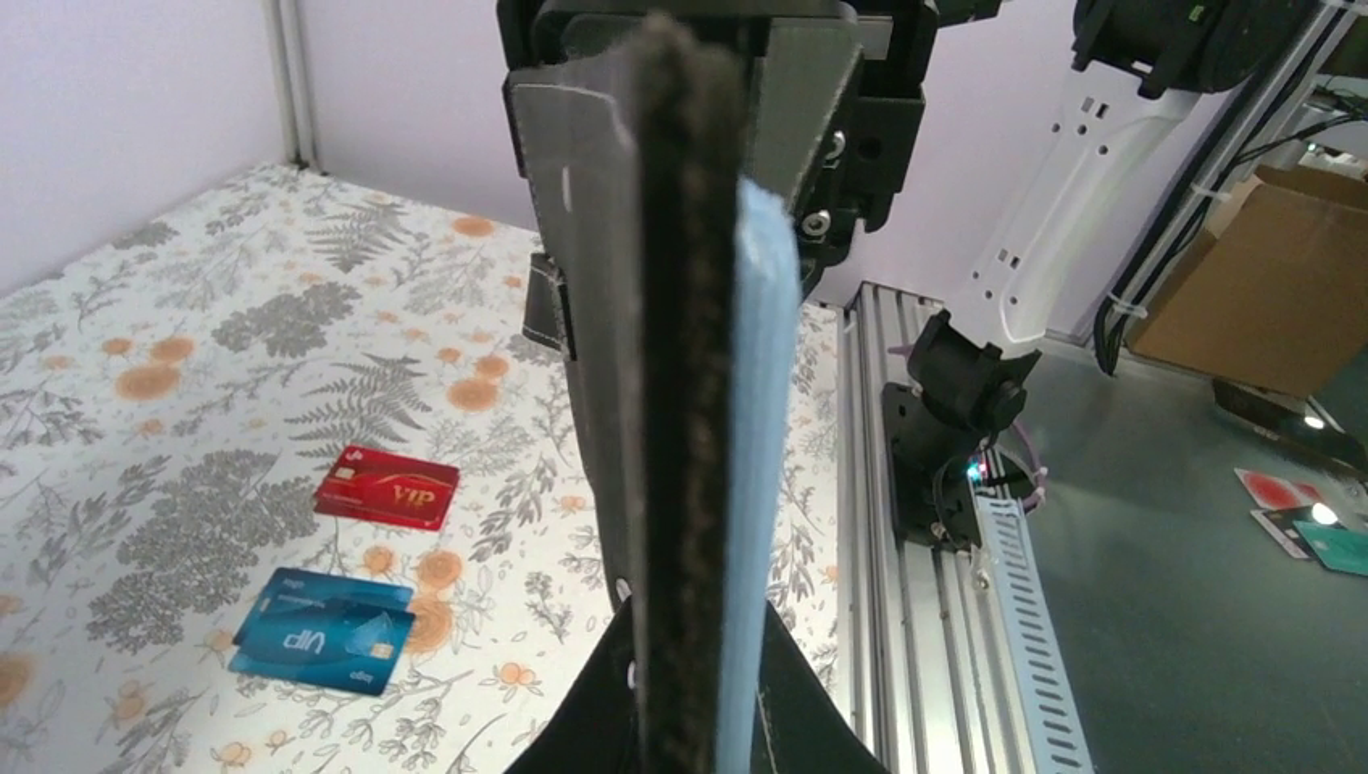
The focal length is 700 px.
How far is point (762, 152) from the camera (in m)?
0.132
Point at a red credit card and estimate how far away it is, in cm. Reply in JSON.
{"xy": [383, 487], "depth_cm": 49.5}
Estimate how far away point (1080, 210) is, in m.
0.443
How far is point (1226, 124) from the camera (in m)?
0.708
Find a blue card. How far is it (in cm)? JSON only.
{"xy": [320, 644], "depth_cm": 40.1}
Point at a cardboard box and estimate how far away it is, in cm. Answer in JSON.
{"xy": [1255, 321], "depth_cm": 81.0}
